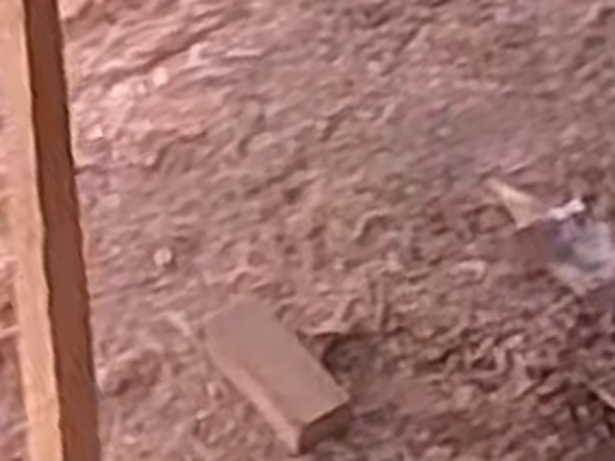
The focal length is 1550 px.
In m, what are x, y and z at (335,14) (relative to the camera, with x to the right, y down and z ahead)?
(0.022, -0.175, 1.279)

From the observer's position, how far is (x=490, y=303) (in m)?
1.05

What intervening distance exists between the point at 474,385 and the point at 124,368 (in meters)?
0.23

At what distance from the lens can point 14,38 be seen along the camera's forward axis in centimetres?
126.8

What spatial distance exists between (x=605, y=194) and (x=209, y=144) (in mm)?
290

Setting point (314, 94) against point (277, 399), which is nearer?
point (277, 399)

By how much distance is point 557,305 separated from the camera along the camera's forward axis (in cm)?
105.0

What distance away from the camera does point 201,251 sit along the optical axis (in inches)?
42.96

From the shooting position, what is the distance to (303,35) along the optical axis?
1.26 metres

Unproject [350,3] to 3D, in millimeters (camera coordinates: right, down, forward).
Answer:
(34, -185, 1291)

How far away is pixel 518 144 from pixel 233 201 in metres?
0.22

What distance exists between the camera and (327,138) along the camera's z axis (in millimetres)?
1166

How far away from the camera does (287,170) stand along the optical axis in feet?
3.73

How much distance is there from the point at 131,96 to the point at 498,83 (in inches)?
11.15

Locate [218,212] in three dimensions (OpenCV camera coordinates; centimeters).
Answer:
(-6.4, -1.3, 111.3)

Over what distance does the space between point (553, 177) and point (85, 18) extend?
1.344 ft

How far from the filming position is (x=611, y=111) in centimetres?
119.4

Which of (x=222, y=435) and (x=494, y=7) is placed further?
(x=494, y=7)

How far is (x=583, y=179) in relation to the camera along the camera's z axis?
1.15m

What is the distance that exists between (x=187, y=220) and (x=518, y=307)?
0.793 ft
